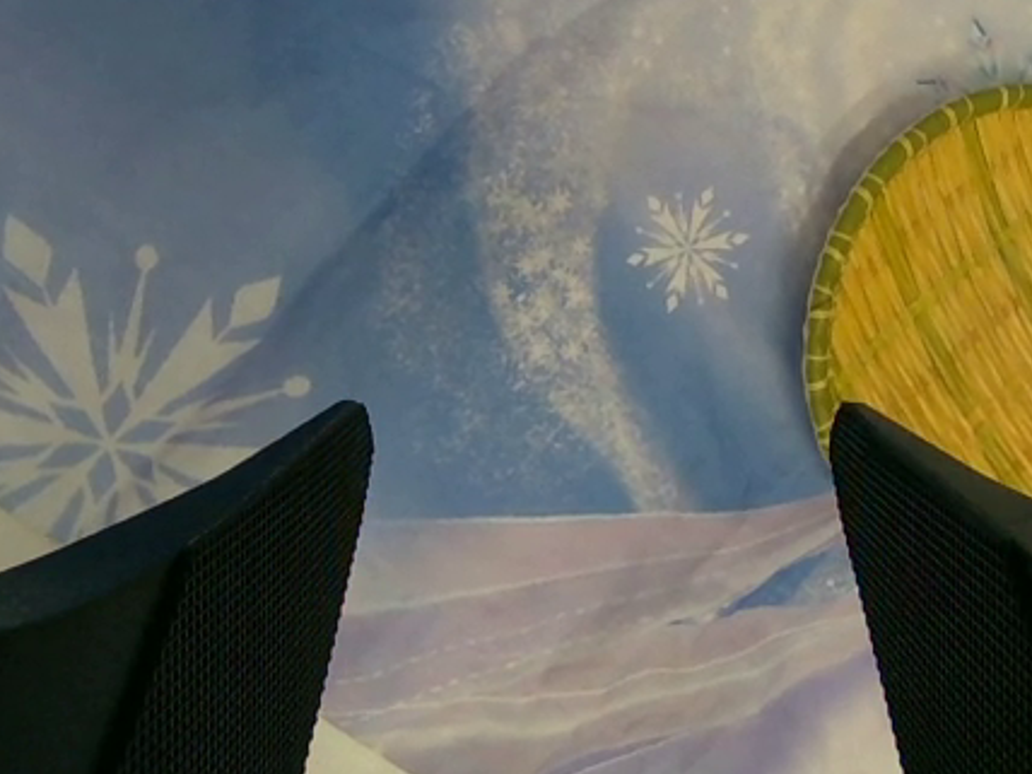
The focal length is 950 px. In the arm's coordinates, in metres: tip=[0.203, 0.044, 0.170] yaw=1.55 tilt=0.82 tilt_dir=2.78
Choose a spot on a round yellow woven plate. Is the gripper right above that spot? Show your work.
Round yellow woven plate: pixel (1006, 292)
Going straight down, the gripper lands at: (438, 315)
Error right in the picture ≈ 0.213 m
Error up in the picture ≈ -0.001 m
Picture right, in the arm's axes = (cos(yaw), sin(yaw)) = (cos(1.55), sin(1.55)) = (0.021, 1.000)
Picture up, in the arm's axes = (-sin(yaw), cos(yaw)) = (-1.000, 0.021)
Move = error right * picture right + error up * picture up = 0.213 * (0.021, 1.000) + (-0.001) * (-1.000, 0.021) = (0.005, 0.213) m
New position = tip + move = (0.203, 0.044) + (0.005, 0.213) = (0.208, 0.257) m
Distance to move = sqrt(0.005^2 + 0.213^2) = 0.213 m
Lined up (within 0.02 m)? 0.213 >= 0.02, so no
